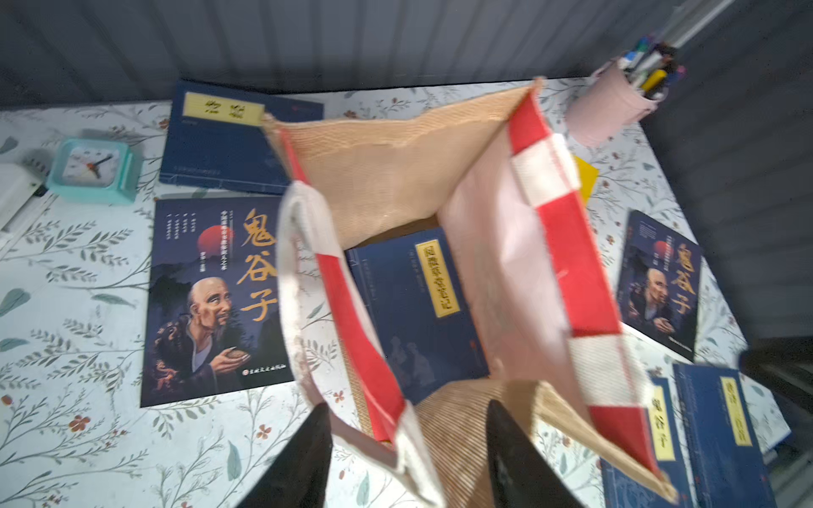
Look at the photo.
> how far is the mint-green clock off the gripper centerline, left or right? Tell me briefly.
Best guess: 33.3cm to the left.
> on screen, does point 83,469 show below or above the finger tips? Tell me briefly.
Point 83,469 appears below the finger tips in the photo.
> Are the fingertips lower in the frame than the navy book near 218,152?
Yes.
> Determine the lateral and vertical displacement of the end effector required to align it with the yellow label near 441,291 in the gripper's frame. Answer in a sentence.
Move 4.6cm to the right and 11.8cm down.
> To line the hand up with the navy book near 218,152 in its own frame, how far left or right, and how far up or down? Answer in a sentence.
The gripper should go 23.8cm to the left and 3.2cm up.
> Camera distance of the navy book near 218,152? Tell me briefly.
Roughly 36.2cm from the viewpoint.
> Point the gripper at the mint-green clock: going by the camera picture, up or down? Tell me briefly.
In the picture, up.
